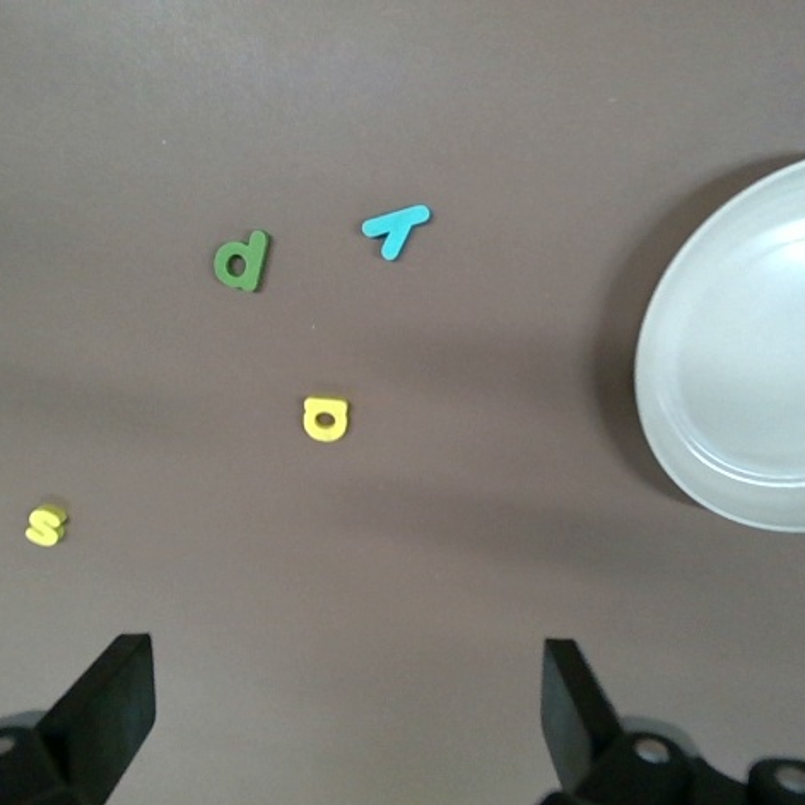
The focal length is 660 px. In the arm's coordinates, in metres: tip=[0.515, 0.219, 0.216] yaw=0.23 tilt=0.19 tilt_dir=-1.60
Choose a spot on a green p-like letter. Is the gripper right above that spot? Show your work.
Green p-like letter: pixel (250, 252)
Where the gripper would land: (393, 400)
Error right in the picture ≈ -0.074 m
Error up in the picture ≈ 0.083 m
Picture right, in the arm's axes = (cos(yaw), sin(yaw)) = (cos(0.23), sin(0.23)) = (0.974, 0.228)
Picture up, in the arm's axes = (-sin(yaw), cos(yaw)) = (-0.228, 0.974)
Move = error right · picture right + error up · picture up = -0.074 · (0.974, 0.228) + 0.083 · (-0.228, 0.974) = (-0.091, 0.064) m
Goal = tip + move = (0.515, 0.219) + (-0.091, 0.064) = (0.424, 0.283) m
Length of the move = √((-0.091)² + 0.064²) = 0.111 m
Lined up (within 0.02 m)? 0.111 ≥ 0.02, so no
